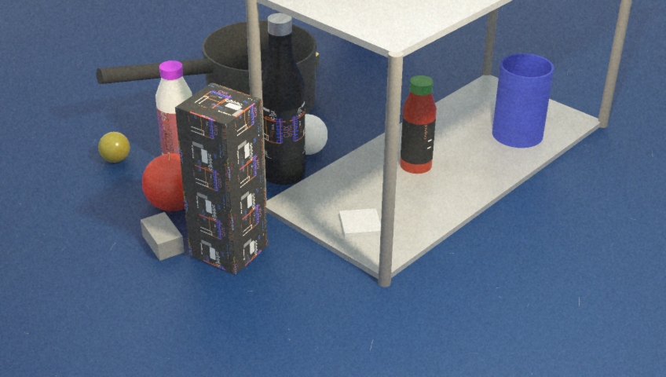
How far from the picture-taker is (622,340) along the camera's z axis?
1.062m

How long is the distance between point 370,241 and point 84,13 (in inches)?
32.82

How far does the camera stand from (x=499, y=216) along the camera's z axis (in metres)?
1.248

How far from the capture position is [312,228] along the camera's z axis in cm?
121.1

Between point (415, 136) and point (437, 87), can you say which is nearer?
point (415, 136)

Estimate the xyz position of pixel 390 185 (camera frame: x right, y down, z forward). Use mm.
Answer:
(63, -3, 1049)

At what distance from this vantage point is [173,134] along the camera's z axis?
130.6cm

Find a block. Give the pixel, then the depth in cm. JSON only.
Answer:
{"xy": [162, 236], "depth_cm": 116.8}

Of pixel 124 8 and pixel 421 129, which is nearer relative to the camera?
pixel 421 129

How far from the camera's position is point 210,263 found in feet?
3.815

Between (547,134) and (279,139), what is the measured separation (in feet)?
1.332

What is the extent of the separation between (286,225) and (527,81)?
38.4 cm

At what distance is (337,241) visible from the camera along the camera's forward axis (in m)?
1.189

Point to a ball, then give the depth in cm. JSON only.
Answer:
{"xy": [114, 147], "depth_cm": 131.6}

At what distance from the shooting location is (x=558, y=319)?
1089 mm

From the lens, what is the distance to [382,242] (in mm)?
1097

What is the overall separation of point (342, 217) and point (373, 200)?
63 millimetres

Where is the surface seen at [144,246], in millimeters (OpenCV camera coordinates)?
(-233, 71, 1192)

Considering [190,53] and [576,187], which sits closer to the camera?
[576,187]
